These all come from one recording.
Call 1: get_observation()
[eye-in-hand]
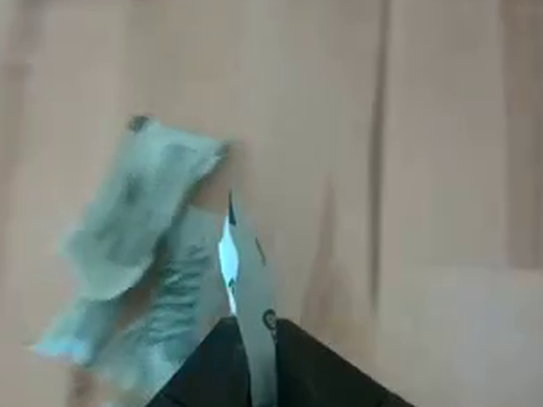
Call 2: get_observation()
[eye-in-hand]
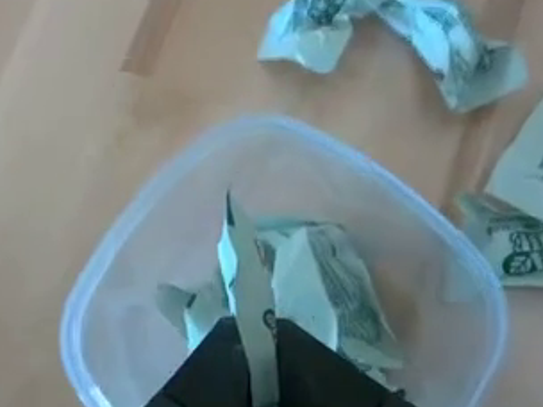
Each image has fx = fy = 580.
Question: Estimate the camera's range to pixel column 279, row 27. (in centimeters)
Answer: 19.2 cm

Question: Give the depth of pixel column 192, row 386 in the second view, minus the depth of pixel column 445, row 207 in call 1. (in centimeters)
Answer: -9.3 cm

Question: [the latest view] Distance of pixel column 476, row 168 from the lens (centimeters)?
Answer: 18.3 cm

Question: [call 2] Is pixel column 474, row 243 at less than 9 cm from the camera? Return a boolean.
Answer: false

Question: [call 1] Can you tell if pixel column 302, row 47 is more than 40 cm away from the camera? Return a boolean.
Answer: false

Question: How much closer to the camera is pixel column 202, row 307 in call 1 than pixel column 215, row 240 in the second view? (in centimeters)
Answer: 2.6 cm

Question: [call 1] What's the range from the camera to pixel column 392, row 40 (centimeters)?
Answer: 18.4 cm

